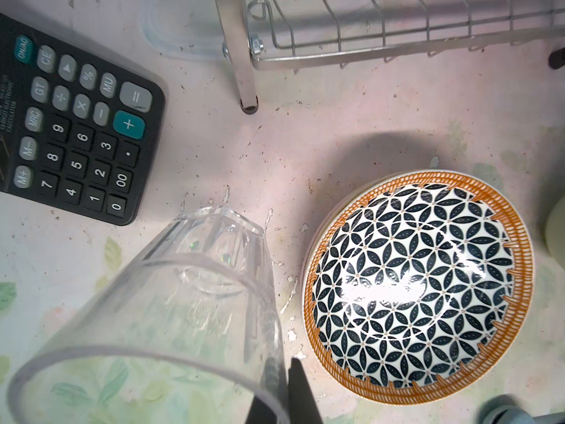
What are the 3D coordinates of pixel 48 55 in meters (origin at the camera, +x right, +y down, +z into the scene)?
(-0.176, -0.109, 0.188)

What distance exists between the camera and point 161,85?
0.721ft

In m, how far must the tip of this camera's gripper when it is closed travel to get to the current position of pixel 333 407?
0.234

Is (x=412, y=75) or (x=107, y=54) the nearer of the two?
(x=107, y=54)

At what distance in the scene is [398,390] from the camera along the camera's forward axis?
21.9cm

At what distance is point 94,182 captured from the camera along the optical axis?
20.2 centimetres

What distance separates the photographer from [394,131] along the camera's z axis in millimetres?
241

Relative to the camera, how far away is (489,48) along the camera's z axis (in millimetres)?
243

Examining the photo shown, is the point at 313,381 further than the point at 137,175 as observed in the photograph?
Yes

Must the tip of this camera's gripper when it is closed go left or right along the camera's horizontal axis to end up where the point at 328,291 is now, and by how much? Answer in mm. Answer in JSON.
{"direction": "right", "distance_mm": 45}

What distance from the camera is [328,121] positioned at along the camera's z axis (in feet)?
0.769

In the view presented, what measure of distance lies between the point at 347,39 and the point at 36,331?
1.293 feet

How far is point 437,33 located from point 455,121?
0.078m

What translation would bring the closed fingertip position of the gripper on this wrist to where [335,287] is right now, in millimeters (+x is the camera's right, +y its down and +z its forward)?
(53, 11, 137)

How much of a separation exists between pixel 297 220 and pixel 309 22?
16.7cm

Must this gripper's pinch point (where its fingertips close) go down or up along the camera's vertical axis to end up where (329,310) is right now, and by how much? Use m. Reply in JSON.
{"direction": "down", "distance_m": 0.032}

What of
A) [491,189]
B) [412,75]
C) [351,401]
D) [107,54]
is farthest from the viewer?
[351,401]

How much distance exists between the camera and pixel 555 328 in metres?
0.276

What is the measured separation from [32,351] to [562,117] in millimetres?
581

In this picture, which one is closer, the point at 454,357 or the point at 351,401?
the point at 454,357

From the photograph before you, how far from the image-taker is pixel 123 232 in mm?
225

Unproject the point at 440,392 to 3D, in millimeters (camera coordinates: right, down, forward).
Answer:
(150, 159, 213)

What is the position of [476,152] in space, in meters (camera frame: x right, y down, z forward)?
(0.199, -0.056, 0.250)

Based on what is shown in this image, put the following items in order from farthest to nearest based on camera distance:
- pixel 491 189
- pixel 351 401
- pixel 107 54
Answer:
pixel 351 401
pixel 107 54
pixel 491 189

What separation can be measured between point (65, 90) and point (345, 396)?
1.244 feet

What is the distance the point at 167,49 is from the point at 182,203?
0.125 m

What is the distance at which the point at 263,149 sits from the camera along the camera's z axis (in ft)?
0.758
